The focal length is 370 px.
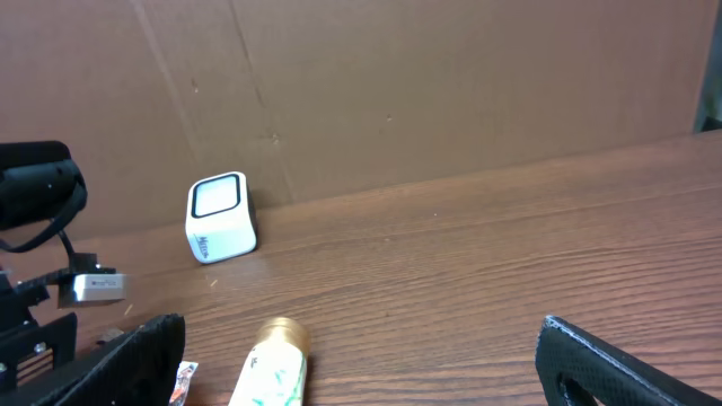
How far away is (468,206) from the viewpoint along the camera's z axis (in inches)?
20.69

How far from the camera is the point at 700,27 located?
530 millimetres

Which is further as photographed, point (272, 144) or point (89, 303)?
point (272, 144)

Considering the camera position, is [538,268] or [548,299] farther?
[538,268]

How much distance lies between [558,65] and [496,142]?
0.144m

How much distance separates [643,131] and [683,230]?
0.280 meters

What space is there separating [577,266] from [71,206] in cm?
48.2

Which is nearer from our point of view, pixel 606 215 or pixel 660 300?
pixel 660 300

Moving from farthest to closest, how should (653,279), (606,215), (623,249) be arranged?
(606,215)
(623,249)
(653,279)

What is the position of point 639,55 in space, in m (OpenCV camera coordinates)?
(0.425, -0.220, 0.547)

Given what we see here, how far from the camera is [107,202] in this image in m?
0.690

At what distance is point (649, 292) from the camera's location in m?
0.323

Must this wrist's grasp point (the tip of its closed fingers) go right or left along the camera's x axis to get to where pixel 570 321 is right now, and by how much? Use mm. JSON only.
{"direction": "right", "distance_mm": 183}

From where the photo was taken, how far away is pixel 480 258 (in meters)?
0.416

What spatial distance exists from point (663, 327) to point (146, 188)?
2.475 feet

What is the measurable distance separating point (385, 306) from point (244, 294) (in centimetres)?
17.9

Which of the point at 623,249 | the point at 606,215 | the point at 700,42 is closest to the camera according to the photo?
the point at 623,249

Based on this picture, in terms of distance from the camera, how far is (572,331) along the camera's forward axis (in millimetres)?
81

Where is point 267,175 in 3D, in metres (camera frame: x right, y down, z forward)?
(-0.160, -0.047, 0.653)

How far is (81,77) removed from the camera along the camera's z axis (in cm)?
59.3

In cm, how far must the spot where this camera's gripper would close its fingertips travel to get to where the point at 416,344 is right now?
25.2

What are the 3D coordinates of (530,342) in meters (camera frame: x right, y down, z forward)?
(0.144, 0.117, 0.302)

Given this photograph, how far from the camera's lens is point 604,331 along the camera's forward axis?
29.8 centimetres

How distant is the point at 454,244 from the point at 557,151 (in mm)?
305

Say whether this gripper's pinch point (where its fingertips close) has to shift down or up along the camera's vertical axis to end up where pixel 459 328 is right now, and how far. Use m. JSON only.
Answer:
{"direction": "down", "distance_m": 0.080}

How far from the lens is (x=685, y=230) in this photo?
388mm

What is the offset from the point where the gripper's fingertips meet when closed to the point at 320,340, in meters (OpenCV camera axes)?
(-0.035, 0.098, 0.256)
